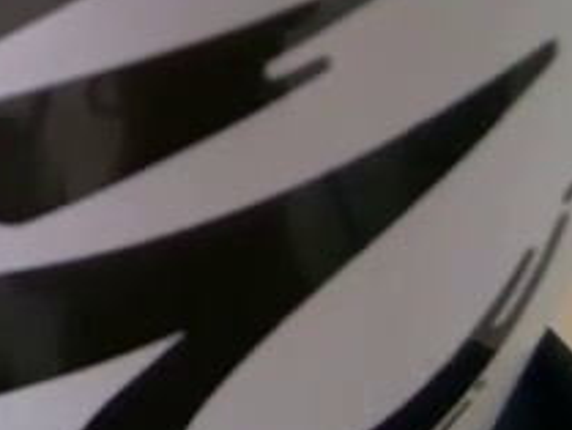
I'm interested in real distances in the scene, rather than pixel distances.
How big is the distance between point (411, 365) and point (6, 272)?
0.03 metres

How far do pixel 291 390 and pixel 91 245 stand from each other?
0.059 ft

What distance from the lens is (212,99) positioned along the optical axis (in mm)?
49

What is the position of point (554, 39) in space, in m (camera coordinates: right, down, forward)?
(0.014, -0.010, 0.055)

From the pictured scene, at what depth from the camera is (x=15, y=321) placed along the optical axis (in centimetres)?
5.4

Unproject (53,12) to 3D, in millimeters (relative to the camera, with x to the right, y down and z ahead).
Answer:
(-12, -11, 45)

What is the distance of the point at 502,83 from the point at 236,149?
0.61 inches

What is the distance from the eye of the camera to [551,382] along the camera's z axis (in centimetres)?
9.8

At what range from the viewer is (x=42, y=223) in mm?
51

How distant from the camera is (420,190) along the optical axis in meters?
0.06

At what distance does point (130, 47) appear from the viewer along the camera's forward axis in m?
0.05

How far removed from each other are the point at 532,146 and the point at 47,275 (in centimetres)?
3.0

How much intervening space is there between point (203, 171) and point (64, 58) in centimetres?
1.0

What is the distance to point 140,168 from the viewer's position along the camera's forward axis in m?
0.05

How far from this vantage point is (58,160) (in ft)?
0.16

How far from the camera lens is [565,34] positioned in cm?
5.6

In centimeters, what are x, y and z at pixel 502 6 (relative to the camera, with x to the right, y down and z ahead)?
(1.1, -1.1, 5.2)
